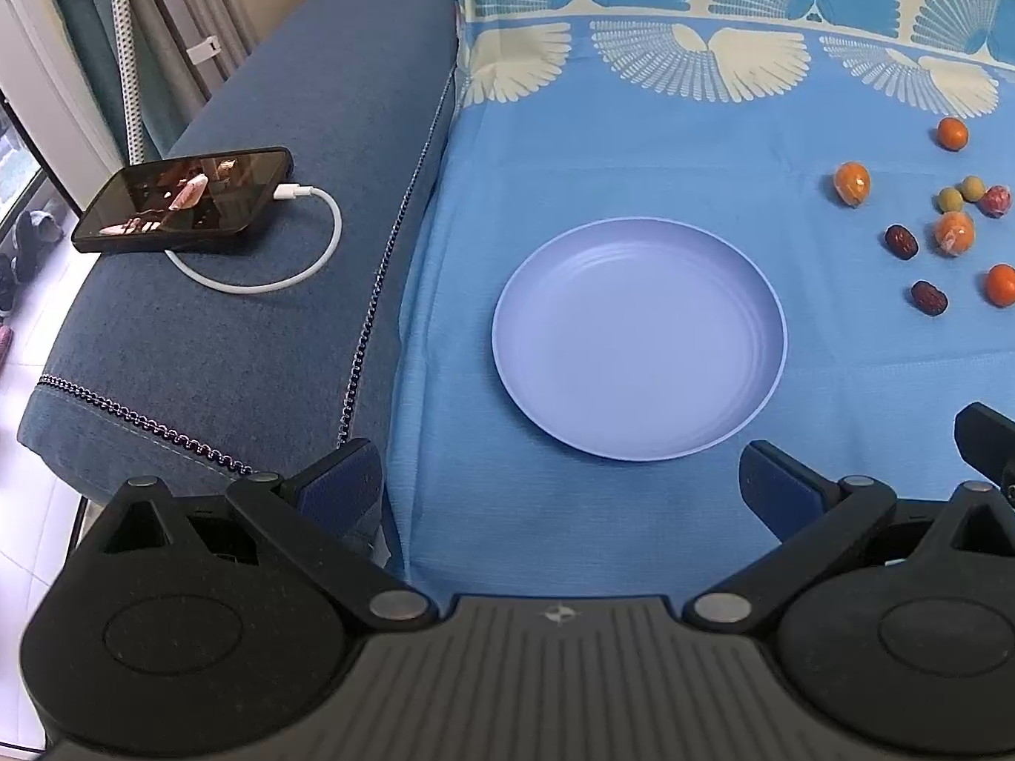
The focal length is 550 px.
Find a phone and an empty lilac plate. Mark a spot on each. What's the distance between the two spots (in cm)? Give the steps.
Phone: at (184, 200), depth ≈ 27.3 cm
Empty lilac plate: at (640, 401), depth ≈ 36.1 cm
Gap in the image plane ≈ 30.9 cm
Depth gap = 36.1 - 27.3 = 8.8 cm
Total distance = √(gap in the image plane² + depth gap²) = √(30.9² + 8.8²) = 32.1 cm
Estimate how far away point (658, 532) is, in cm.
31.0
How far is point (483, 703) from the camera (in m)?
0.04
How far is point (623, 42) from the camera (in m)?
0.63
